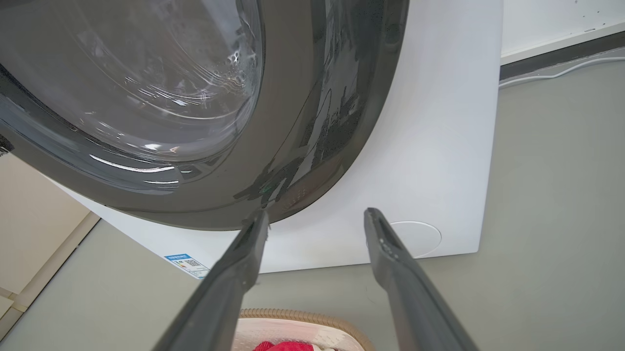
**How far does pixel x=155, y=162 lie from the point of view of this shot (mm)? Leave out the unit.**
287

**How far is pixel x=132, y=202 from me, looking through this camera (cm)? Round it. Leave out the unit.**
31

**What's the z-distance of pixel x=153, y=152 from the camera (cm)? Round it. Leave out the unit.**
29

